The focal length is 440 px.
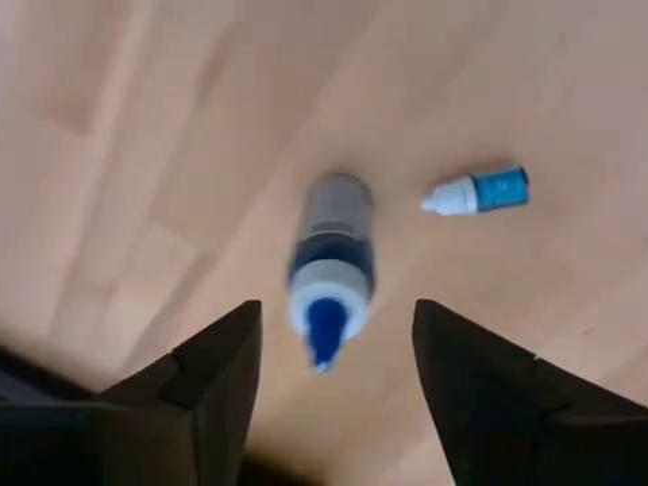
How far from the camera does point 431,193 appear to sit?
224 mm

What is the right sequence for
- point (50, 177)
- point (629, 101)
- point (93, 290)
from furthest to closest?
point (93, 290)
point (50, 177)
point (629, 101)

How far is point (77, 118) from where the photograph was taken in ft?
0.713

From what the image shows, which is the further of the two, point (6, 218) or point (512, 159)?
point (6, 218)

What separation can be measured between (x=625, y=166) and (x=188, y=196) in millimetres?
219

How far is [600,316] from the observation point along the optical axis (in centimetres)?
25.6

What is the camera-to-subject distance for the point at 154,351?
11.36 inches

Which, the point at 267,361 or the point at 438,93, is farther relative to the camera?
the point at 267,361

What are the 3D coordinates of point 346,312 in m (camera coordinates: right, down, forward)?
(0.007, 0.023, 0.143)

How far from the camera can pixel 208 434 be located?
6.5cm

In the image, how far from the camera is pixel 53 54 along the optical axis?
204mm

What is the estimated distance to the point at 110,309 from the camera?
274 mm

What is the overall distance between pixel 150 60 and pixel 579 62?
0.194m

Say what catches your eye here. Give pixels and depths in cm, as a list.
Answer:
- small blue vial (481,192): 20.9 cm
- blue bottle (331,263): 14.8 cm

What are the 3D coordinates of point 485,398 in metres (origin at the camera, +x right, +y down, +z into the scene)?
(0.027, 0.026, 0.073)

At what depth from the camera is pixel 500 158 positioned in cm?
21.7
